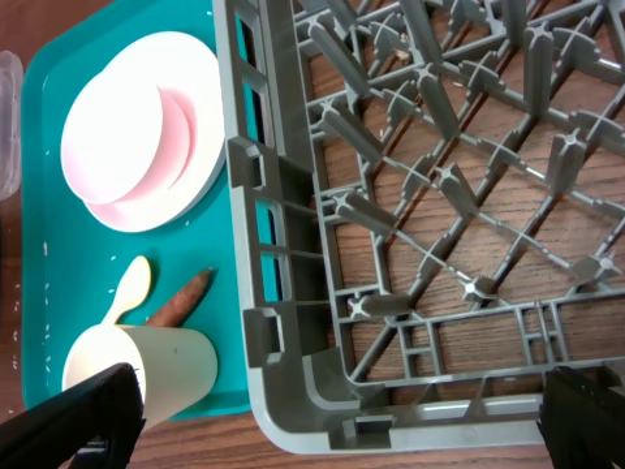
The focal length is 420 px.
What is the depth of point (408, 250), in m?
0.28
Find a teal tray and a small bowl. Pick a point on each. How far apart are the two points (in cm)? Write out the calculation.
Teal tray: pixel (78, 254), depth ≈ 42.3 cm
Small bowl: pixel (125, 143), depth ≈ 33.7 cm
Gap across the image ≈ 13.1 cm
Depth gap = 42.3 − 33.7 = 8.6 cm
Distance = √(gap across the image² + depth gap²) = √(13.1² + 8.6²) = 15.7 cm
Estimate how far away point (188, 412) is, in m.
0.33
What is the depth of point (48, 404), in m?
0.07
